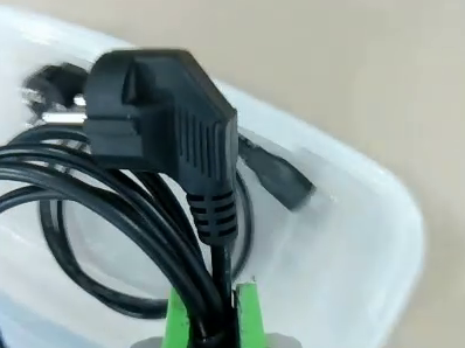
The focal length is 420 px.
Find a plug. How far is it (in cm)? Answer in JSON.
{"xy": [278, 175], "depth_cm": 25.5}
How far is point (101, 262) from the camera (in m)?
0.319
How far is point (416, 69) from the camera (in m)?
0.262
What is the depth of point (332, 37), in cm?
26.6
